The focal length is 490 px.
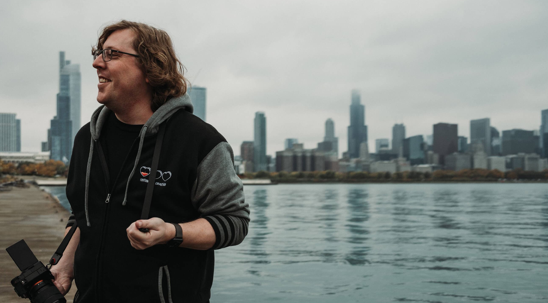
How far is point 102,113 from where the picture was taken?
222 cm

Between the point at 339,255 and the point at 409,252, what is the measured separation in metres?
2.96

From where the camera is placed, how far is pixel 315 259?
16.8 meters

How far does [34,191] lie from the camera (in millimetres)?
49093

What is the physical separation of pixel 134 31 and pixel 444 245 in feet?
69.1

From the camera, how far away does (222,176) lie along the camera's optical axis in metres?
2.00

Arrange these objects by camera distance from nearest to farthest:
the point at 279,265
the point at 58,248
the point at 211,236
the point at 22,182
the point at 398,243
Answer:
the point at 211,236
the point at 58,248
the point at 279,265
the point at 398,243
the point at 22,182

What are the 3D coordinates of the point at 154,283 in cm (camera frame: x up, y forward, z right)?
(-53, 196, -48)

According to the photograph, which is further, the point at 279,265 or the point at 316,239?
the point at 316,239

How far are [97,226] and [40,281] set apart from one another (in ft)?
1.19

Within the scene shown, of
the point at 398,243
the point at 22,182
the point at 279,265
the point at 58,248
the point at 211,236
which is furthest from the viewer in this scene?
the point at 22,182

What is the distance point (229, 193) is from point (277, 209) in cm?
4269

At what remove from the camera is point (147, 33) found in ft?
7.00

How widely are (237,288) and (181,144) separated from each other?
1082 cm

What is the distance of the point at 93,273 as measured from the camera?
206 cm

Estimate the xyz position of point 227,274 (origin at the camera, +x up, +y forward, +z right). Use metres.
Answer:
(-3.51, 13.94, -1.33)

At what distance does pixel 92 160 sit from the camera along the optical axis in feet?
7.08

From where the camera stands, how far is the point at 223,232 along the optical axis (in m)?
1.98

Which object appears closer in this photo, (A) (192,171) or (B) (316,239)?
(A) (192,171)

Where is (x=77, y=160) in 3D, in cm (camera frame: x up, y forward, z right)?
(-4, 228, -92)

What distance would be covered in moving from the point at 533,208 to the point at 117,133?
2047 inches

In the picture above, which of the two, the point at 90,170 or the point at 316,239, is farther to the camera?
the point at 316,239

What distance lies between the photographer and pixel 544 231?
2712 cm
